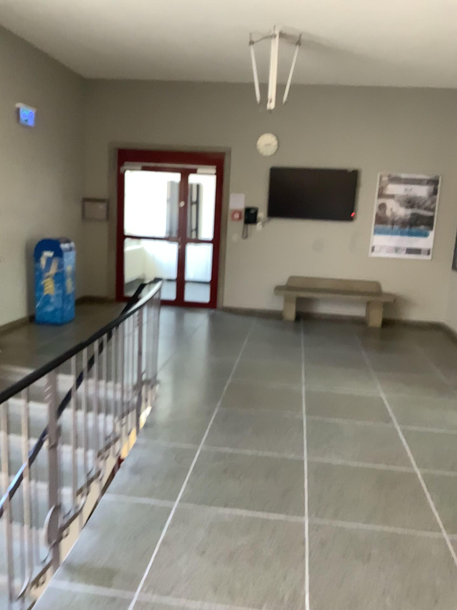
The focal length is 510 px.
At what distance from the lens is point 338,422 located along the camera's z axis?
3.85m

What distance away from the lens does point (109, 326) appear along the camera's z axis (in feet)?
10.1

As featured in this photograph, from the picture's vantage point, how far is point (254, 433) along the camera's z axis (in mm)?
3590

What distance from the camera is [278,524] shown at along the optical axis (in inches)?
101

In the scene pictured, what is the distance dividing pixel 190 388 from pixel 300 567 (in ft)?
7.57

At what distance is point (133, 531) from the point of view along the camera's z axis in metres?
2.45

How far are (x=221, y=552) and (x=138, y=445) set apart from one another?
1.20m

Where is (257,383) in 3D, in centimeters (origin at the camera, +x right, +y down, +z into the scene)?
(27, 77, 463)

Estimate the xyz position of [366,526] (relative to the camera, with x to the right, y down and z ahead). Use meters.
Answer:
(0.70, 1.15, 2.57)

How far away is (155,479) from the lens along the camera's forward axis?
9.65 ft

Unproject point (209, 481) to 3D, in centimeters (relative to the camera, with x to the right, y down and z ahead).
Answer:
(-10, 105, 294)

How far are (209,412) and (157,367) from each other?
1144 millimetres

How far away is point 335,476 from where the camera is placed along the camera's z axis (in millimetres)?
3053

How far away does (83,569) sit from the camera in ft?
7.17

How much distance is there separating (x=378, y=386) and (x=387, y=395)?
0.24 metres

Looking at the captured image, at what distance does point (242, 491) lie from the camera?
2852 mm
